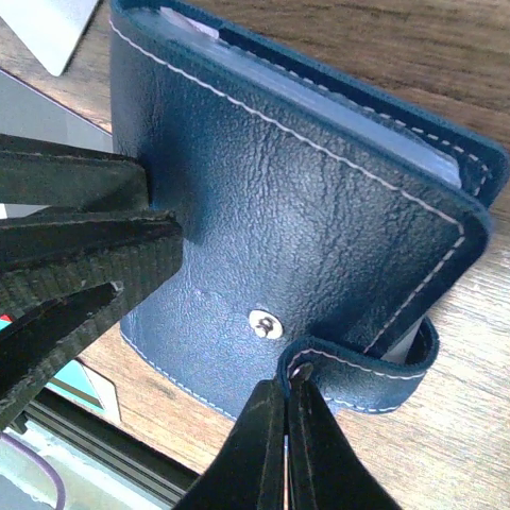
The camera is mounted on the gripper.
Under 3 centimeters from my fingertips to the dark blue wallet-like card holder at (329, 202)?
no
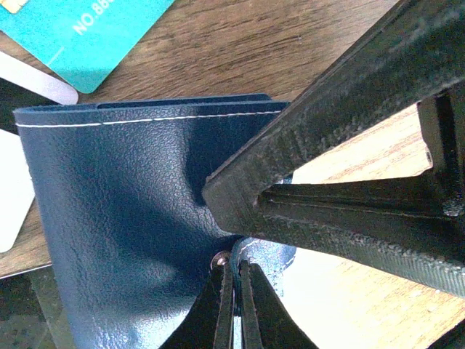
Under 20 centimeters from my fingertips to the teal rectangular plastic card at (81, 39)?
yes
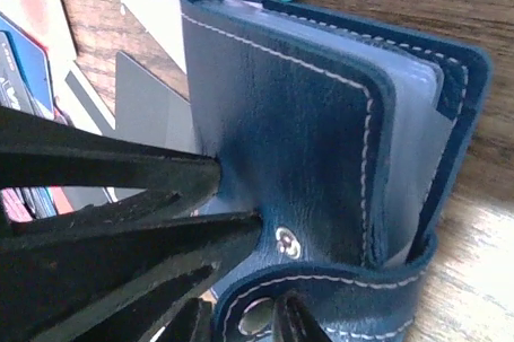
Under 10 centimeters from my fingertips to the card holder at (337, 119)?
yes
